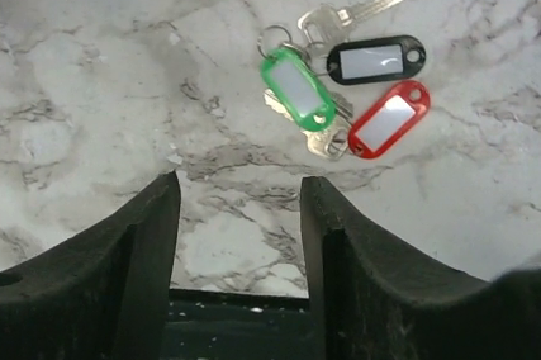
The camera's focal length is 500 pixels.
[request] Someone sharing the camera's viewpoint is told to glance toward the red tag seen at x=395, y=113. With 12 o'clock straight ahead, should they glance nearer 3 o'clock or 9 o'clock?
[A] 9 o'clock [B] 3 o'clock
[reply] [B] 3 o'clock
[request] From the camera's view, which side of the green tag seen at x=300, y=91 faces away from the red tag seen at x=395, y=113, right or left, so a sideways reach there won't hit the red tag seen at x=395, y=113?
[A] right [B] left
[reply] [B] left
